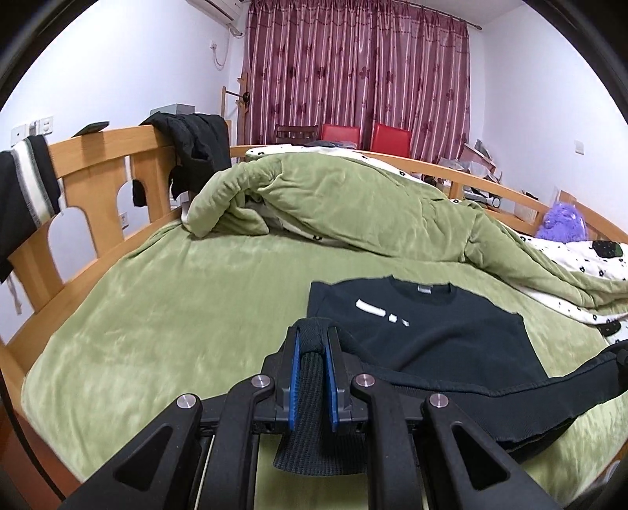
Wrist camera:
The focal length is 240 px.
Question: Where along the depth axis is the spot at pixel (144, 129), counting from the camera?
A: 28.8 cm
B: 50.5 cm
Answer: B: 50.5 cm

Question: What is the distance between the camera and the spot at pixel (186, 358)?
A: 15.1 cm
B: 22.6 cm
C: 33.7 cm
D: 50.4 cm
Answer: C: 33.7 cm

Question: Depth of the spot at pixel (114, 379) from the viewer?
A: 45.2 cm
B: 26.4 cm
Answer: B: 26.4 cm

